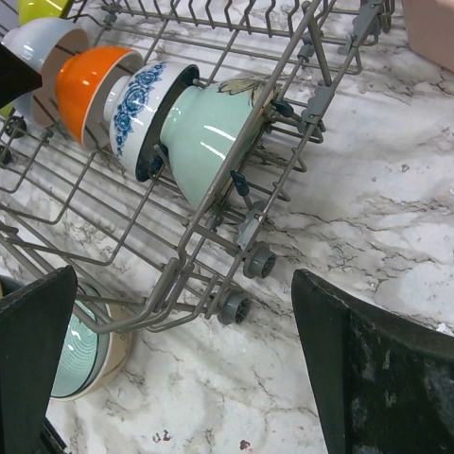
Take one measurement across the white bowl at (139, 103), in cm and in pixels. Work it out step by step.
True span ≈ 9.1 cm
Edges: (120, 162), (163, 63)
Span in the image = sqrt((163 - 120)^2 + (162 - 63)^2) = 108 px
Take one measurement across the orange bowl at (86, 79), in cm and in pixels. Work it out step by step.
True span ≈ 9.4 cm
Edges: (71, 133), (110, 46)
Span in the image = sqrt((110 - 71)^2 + (133 - 46)^2) = 95 px
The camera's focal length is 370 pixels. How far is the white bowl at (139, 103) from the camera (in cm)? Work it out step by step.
Distance = focal length * true span / span in the image = 370 * 9.1 / 108 = 31.2 cm
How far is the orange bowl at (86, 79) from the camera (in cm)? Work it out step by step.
Distance = focal length * true span / span in the image = 370 * 9.4 / 95 = 36.6 cm
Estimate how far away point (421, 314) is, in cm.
28.4
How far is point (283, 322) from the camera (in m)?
0.331
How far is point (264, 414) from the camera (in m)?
0.318
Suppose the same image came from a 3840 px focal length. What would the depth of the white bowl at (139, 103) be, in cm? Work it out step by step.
Distance = focal length * true span / span in the image = 3840 * 9.1 / 108 = 323.6 cm
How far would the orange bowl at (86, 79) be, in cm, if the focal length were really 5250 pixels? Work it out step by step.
Distance = focal length * true span / span in the image = 5250 * 9.4 / 95 = 519.5 cm
